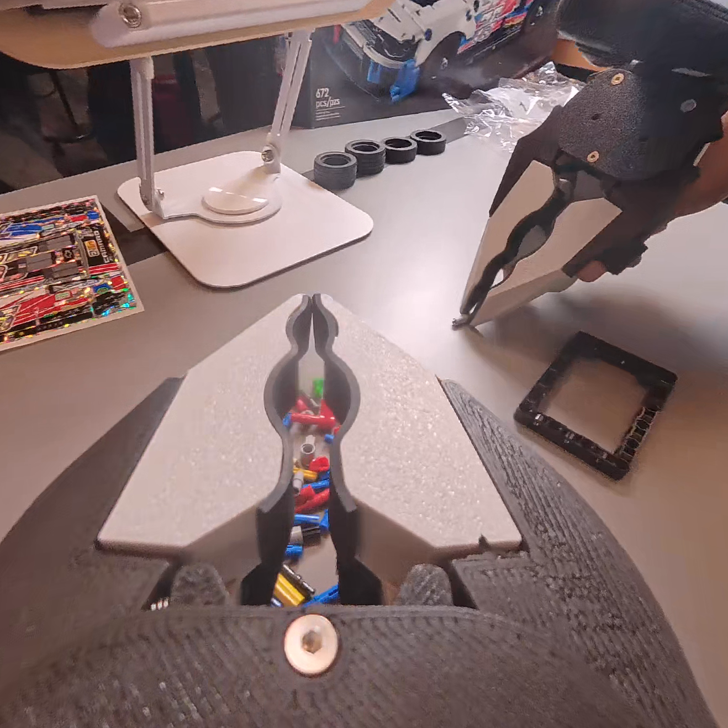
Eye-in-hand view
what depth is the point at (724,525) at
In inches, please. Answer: The depth is 8.9 inches.
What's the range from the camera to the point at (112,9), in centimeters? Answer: Its depth is about 20.3 centimeters.
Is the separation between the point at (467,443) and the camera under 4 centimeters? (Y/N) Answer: N
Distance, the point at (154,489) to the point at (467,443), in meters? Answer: Close to 0.055 meters.
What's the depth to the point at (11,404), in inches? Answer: 9.1 inches.
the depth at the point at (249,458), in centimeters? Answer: That's 7.7 centimeters.
